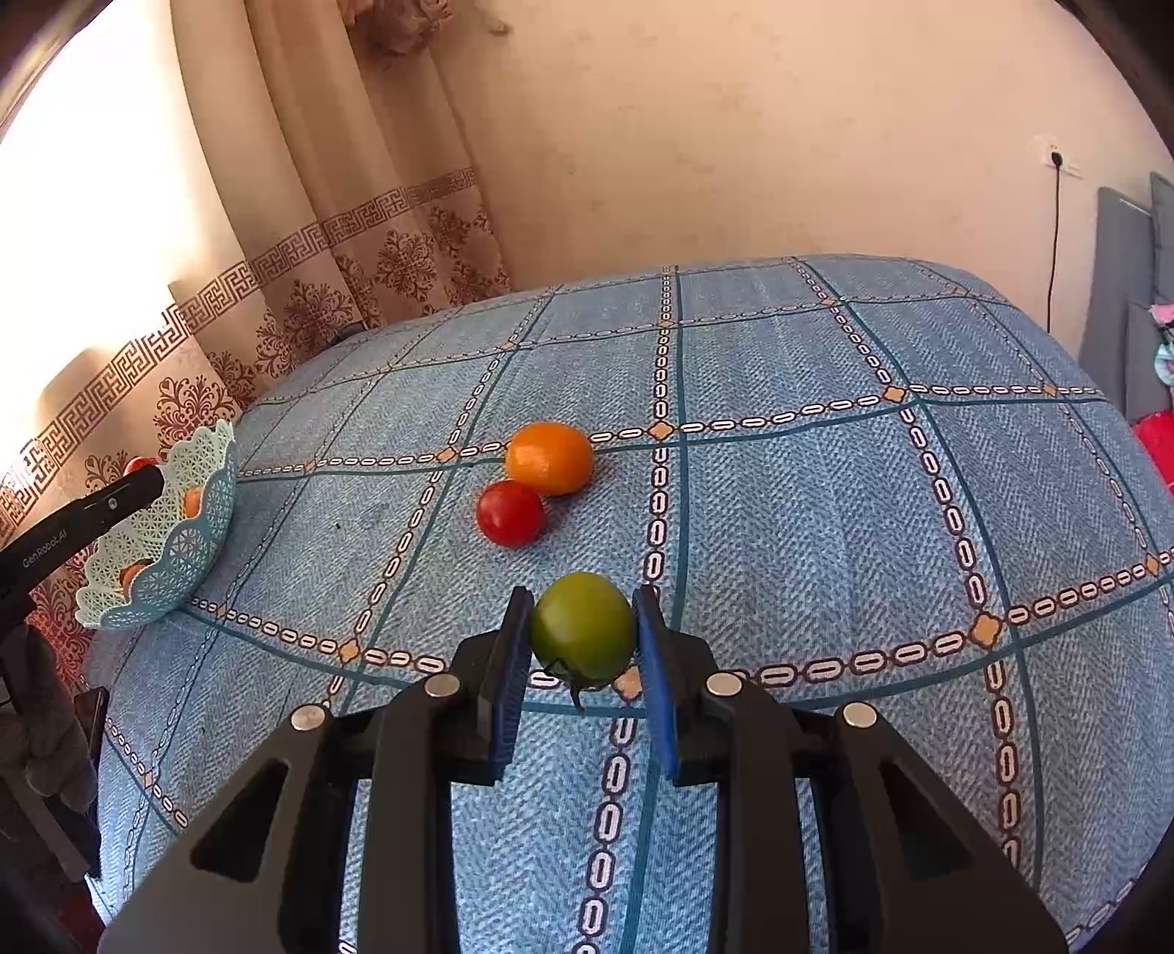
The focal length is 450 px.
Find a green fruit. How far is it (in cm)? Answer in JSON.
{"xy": [582, 627], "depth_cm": 10.4}
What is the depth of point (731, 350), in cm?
26.4
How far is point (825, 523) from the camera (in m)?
0.16
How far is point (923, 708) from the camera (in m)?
0.10
